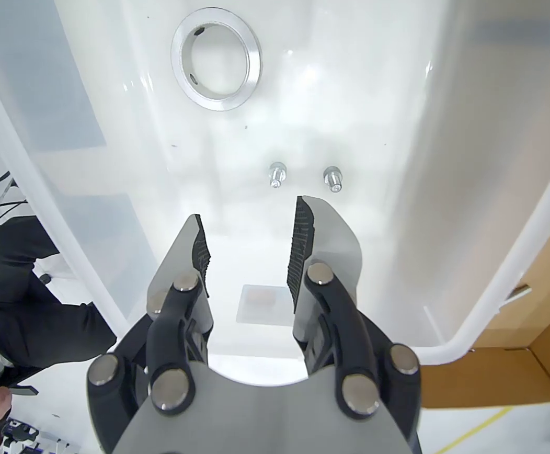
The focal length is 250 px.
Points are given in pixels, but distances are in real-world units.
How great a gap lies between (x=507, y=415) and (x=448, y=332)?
3.375m

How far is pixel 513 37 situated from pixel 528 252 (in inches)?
3.25

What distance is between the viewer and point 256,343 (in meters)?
0.150

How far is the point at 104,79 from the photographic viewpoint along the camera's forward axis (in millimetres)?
151

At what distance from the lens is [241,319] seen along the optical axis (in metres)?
0.161

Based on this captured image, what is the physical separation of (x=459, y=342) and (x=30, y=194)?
20.8cm

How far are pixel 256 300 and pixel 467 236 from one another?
5.02 inches

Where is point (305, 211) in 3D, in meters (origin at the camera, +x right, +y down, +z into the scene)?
(0.013, -0.007, 0.117)

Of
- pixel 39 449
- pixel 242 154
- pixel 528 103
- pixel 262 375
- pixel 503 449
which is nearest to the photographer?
pixel 528 103

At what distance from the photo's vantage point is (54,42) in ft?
0.440

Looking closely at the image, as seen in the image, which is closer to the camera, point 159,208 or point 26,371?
point 159,208

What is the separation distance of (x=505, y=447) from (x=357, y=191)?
466.4 centimetres

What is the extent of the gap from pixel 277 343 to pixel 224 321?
0.121 feet

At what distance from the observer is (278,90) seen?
0.494 feet

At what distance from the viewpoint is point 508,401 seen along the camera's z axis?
256mm

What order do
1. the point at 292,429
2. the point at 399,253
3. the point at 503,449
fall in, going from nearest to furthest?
the point at 292,429 < the point at 399,253 < the point at 503,449

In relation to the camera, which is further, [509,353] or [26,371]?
[26,371]

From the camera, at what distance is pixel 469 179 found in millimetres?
120

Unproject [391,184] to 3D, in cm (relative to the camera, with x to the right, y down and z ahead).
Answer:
(8.3, -3.1, 18.1)

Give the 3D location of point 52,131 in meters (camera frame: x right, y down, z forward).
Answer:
(-0.092, -0.039, 0.096)

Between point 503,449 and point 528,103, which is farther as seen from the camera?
point 503,449

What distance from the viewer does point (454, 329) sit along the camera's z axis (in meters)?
0.132

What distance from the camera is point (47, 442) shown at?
12.923ft
